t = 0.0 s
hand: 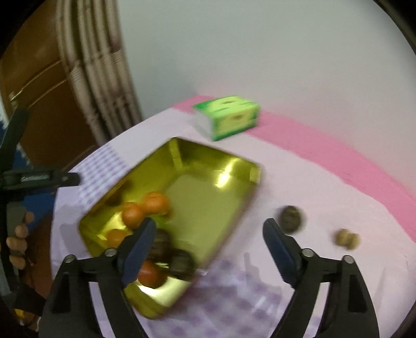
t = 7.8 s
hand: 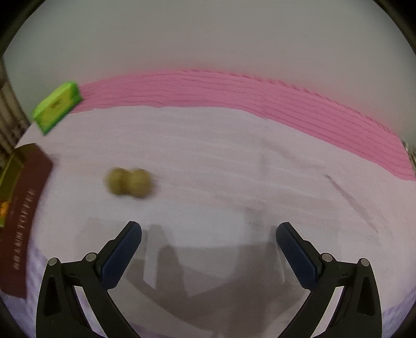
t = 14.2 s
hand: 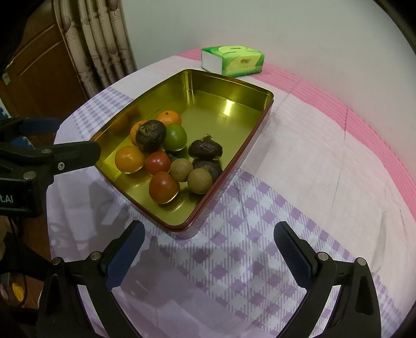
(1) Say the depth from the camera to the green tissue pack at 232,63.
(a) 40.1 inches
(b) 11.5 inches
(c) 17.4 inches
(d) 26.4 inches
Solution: b
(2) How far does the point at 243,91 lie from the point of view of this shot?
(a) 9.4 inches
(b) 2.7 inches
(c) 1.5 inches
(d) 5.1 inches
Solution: a
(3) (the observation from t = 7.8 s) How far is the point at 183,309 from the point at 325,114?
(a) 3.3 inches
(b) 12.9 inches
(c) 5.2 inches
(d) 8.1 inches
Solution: b
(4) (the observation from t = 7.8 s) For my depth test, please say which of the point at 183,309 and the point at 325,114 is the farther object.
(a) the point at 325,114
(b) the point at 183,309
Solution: a
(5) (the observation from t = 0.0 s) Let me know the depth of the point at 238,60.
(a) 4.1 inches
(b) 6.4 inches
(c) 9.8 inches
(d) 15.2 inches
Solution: d
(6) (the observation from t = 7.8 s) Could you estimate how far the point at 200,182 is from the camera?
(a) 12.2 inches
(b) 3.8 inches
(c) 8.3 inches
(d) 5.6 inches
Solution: d
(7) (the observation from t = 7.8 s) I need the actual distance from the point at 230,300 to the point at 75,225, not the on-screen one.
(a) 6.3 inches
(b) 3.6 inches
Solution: a
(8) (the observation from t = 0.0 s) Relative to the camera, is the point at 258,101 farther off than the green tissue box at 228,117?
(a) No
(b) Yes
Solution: b
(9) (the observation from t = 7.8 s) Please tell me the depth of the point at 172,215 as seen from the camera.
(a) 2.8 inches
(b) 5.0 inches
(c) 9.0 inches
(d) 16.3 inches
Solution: b
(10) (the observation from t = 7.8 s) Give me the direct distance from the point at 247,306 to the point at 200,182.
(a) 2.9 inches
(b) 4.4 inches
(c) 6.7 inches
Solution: b
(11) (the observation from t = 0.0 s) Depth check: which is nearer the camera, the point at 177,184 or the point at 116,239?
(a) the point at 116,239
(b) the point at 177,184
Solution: a
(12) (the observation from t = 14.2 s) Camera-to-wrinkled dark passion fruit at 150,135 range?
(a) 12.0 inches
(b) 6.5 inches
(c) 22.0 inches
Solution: b
